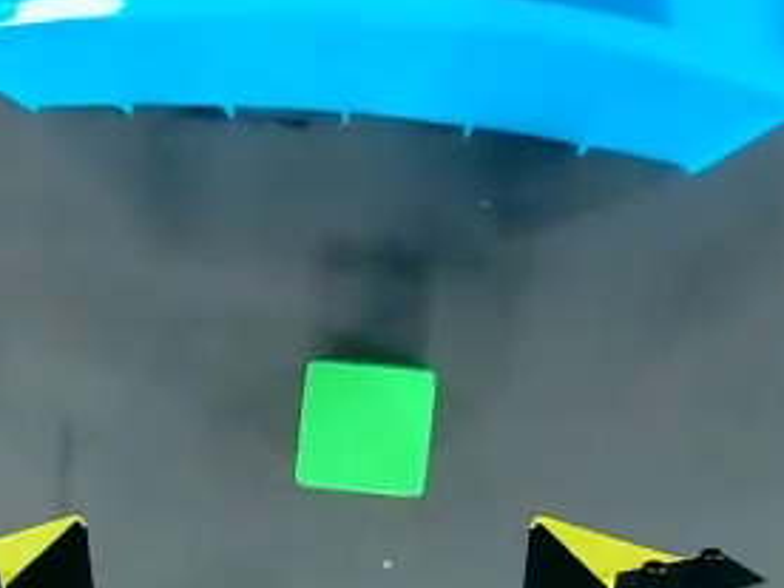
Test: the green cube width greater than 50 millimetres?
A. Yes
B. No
B
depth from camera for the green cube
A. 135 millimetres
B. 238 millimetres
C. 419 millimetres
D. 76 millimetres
A
